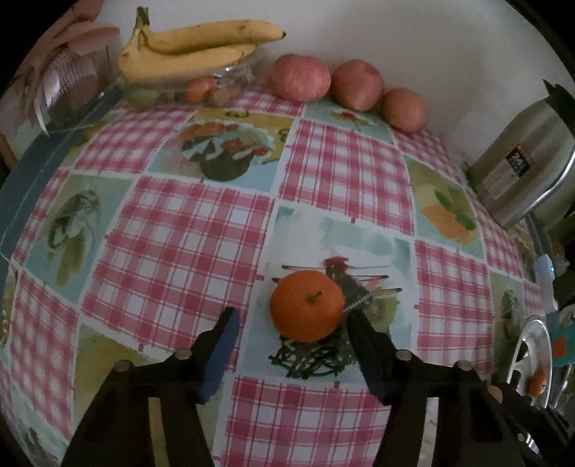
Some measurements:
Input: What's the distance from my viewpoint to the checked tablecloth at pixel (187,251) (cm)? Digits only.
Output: 13.6
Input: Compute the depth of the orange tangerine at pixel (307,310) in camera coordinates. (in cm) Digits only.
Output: 10.4
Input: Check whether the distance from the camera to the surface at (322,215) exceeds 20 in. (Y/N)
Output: N.
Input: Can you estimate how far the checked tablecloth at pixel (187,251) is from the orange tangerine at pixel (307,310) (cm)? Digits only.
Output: 8.8
